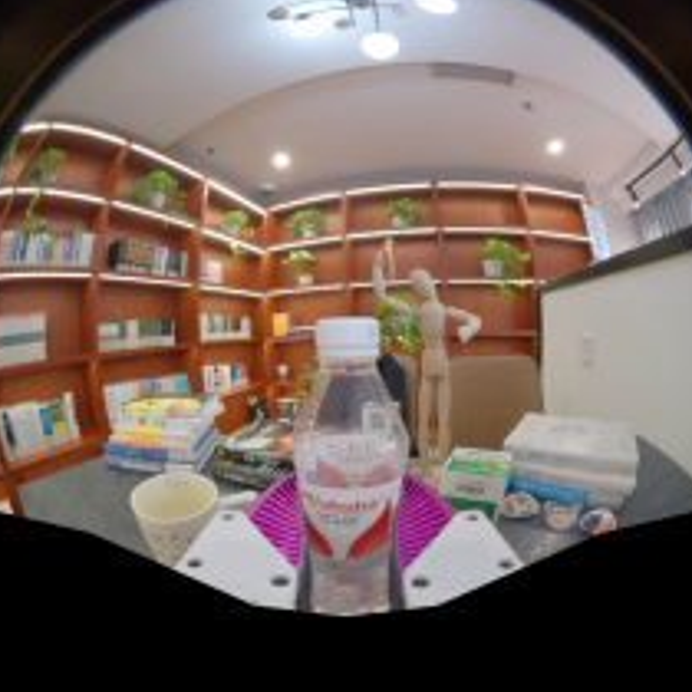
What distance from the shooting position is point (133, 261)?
1295mm

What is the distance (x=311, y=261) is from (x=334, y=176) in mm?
820

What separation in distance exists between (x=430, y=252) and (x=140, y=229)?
2197 millimetres

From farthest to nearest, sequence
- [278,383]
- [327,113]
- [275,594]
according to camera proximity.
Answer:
[278,383], [327,113], [275,594]

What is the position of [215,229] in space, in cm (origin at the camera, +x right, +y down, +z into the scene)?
(-96.0, -87.2, 185.3)

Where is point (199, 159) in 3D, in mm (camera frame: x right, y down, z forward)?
(-1116, -1433, 1629)

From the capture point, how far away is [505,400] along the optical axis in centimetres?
89.2

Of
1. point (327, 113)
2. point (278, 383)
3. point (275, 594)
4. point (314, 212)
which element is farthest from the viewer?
point (278, 383)

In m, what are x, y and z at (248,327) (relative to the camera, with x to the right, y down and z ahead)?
(-0.872, -0.167, 2.491)

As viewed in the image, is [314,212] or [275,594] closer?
[275,594]

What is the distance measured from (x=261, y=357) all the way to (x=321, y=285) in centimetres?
88.2

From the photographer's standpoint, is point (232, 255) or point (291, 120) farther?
point (232, 255)

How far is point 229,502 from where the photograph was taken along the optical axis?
207mm

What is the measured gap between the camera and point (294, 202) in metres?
2.38

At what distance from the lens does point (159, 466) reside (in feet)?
1.32

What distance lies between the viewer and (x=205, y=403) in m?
0.54

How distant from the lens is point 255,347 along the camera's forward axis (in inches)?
104.89

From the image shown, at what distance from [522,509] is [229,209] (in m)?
2.80

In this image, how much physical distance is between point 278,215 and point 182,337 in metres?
1.54

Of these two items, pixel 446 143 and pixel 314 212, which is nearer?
pixel 446 143

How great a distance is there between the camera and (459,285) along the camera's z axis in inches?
85.83

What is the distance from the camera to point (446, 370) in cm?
38.1

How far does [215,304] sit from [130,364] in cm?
94.3
